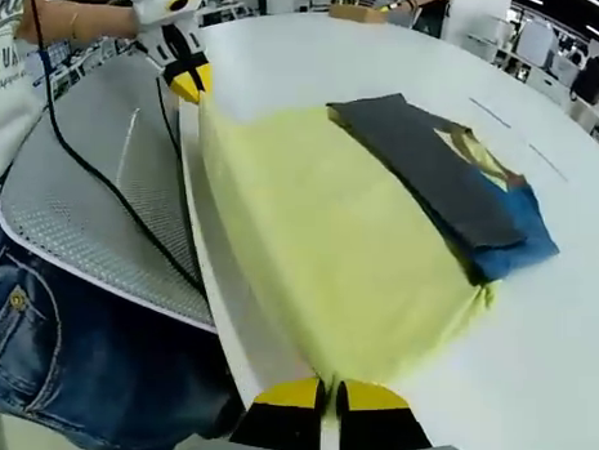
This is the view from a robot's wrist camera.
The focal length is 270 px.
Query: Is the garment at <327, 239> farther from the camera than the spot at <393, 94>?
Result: no
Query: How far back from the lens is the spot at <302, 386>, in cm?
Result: 9.1cm
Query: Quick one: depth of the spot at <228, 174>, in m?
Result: 0.211m
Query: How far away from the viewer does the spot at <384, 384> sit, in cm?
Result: 15.0cm
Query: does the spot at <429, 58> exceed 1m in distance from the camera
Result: no
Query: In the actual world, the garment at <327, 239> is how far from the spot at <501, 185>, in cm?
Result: 24.1cm
